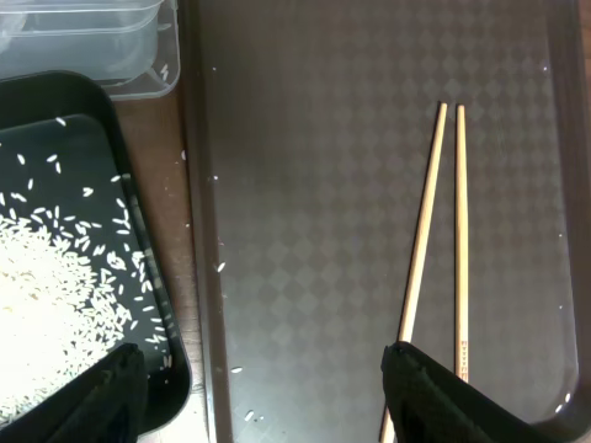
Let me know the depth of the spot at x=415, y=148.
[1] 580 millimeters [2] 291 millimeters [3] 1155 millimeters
[2] 291 millimeters
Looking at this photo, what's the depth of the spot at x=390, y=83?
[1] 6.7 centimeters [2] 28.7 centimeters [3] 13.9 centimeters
[2] 28.7 centimeters
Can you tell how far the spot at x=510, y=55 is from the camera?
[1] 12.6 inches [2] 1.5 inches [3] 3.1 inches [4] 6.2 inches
[1] 12.6 inches
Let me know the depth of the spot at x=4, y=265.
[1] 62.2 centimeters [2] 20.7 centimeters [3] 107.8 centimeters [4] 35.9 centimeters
[2] 20.7 centimeters
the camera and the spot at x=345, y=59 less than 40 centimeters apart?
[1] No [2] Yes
[2] Yes
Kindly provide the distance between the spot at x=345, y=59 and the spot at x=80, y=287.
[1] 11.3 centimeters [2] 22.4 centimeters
[2] 22.4 centimeters
